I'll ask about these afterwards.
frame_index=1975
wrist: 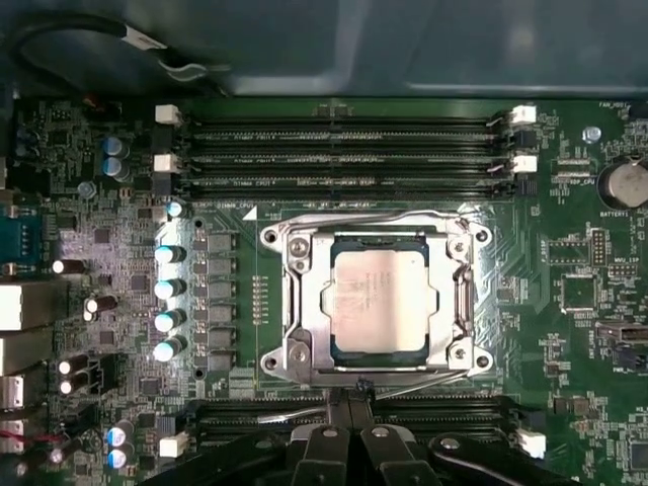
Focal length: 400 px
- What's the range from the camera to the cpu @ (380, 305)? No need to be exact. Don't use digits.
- seventeen centimetres
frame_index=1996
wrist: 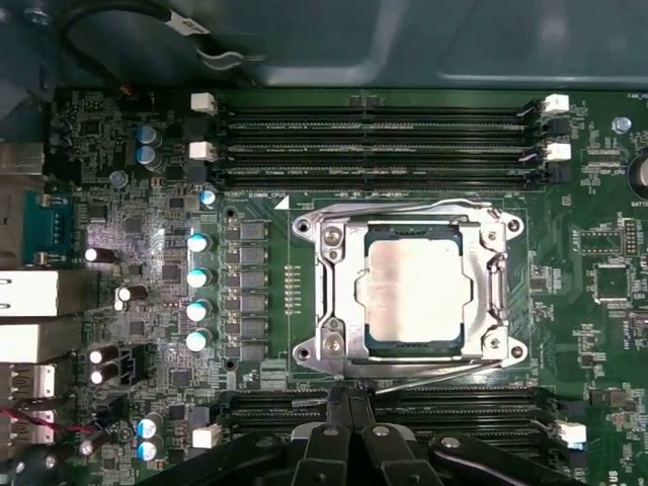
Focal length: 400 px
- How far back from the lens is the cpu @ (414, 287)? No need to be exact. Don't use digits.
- seventeen centimetres
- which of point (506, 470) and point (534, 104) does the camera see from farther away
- point (534, 104)
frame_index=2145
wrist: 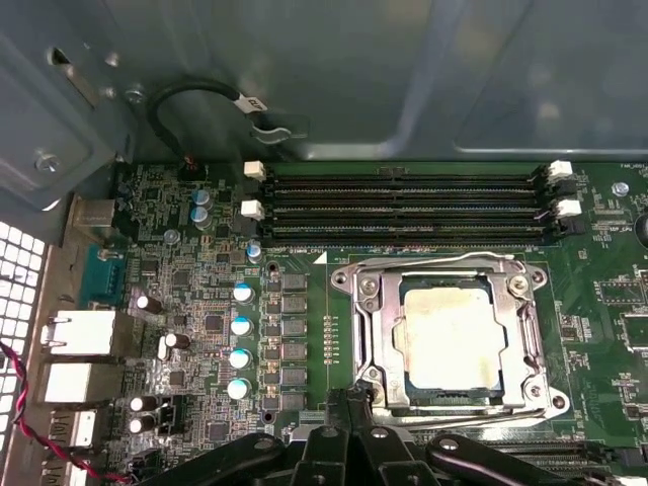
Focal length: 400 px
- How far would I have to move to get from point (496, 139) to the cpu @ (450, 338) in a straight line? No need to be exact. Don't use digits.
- ten centimetres
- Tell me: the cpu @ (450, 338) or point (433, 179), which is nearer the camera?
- the cpu @ (450, 338)
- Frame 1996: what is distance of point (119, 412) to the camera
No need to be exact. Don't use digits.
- seventeen centimetres
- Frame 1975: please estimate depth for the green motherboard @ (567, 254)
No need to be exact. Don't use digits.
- eighteen centimetres
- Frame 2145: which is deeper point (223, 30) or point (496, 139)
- point (496, 139)
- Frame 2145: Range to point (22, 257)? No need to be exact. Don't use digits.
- fourteen centimetres
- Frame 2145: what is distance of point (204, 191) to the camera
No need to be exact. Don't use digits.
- twenty centimetres
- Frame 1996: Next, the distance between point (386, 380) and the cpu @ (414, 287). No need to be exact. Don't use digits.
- four centimetres
